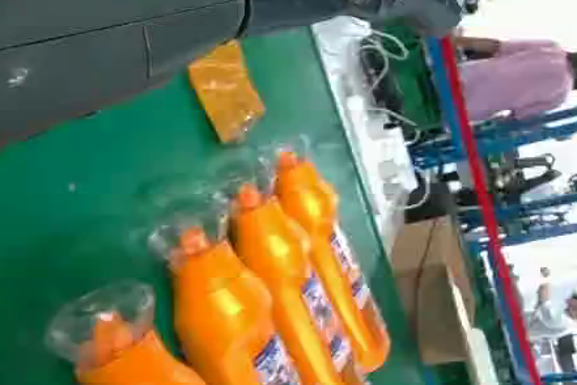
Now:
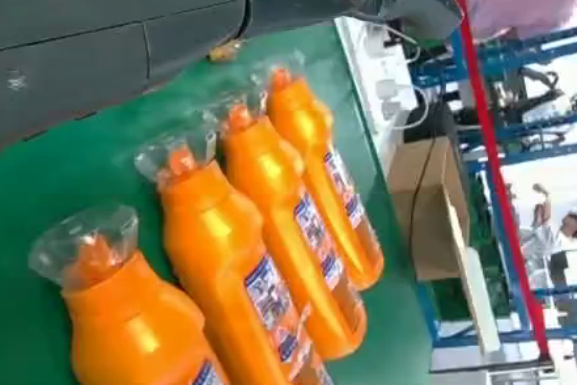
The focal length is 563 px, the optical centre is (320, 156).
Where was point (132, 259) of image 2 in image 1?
[146, 337]
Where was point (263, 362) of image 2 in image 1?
out of view
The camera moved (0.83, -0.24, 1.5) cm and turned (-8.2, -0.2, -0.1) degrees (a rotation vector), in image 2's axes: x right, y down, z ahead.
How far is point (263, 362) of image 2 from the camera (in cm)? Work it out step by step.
In image 1: out of view, so can't triangulate
Depth ≈ 43.9 cm
